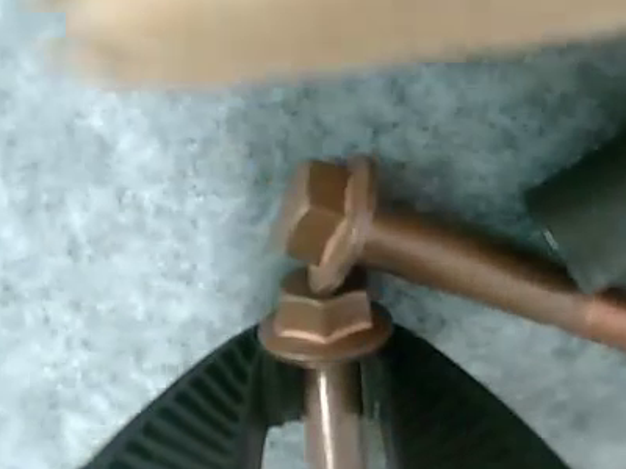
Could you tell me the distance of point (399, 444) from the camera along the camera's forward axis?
0.095 m

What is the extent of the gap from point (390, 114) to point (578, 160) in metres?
0.028

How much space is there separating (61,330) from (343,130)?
0.060m

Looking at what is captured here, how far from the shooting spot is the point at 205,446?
0.318 feet

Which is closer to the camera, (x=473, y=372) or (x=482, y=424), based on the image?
(x=482, y=424)

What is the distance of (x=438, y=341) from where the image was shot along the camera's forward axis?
12.2cm

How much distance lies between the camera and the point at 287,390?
0.365 ft

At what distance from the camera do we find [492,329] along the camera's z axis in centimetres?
12.0

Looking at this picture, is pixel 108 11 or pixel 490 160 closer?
pixel 108 11

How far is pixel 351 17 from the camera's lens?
34 millimetres

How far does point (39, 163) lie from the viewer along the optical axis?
110 mm

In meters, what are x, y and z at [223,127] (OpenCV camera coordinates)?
(-0.013, -0.016, 0.106)

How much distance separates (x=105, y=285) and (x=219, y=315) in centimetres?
1.9

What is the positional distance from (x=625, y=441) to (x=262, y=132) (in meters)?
0.089

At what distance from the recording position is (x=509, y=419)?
97 millimetres

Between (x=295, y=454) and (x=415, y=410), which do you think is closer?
(x=415, y=410)

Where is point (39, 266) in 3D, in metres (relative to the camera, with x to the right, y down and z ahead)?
(-0.044, 0.005, 0.119)

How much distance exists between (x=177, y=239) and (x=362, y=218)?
34mm

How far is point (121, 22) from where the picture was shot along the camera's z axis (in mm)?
34

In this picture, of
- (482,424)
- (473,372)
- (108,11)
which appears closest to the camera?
(108,11)

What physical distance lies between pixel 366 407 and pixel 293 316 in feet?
0.074

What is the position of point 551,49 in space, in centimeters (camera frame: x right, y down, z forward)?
(3.4, -2.6, 9.8)

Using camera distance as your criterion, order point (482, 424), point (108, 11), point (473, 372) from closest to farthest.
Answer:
point (108, 11)
point (482, 424)
point (473, 372)
